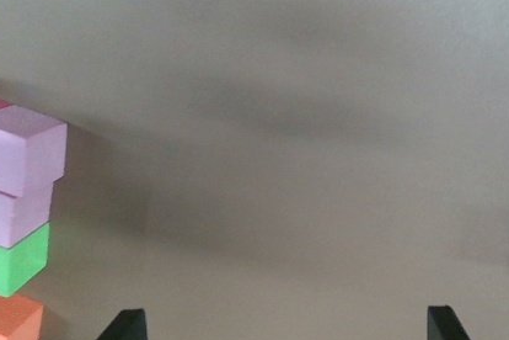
In a straight line, how far is the pink block located at (15,143) from the fingertips in inches?
The gap is 15.1 inches.
